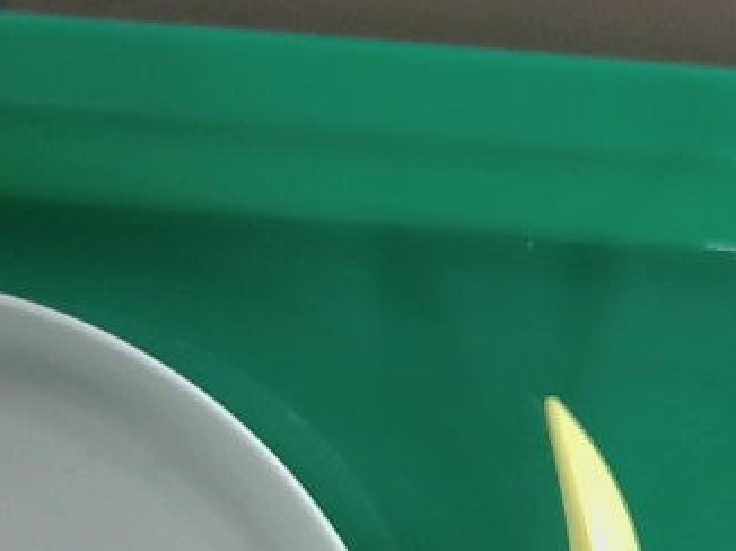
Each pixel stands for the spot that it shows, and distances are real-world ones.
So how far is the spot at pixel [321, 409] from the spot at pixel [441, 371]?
0.023 m
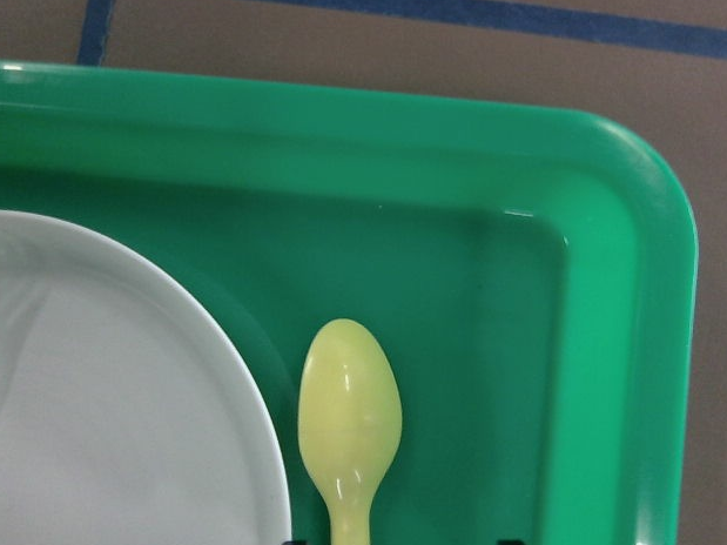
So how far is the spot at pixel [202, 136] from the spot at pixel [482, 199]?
0.085 m
